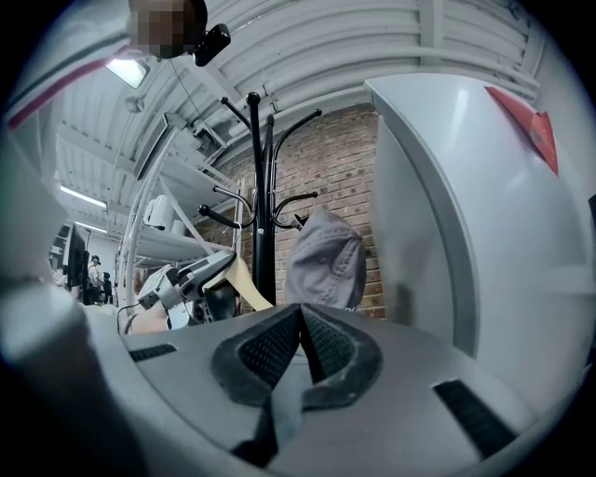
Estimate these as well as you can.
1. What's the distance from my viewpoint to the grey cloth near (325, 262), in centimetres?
20.4 centimetres
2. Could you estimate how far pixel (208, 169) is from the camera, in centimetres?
78.0 centimetres
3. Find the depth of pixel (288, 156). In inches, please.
41.3 inches
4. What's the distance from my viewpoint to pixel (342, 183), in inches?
31.8 inches
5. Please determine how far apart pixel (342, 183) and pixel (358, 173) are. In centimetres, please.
12.3 centimetres
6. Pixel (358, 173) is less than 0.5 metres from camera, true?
No
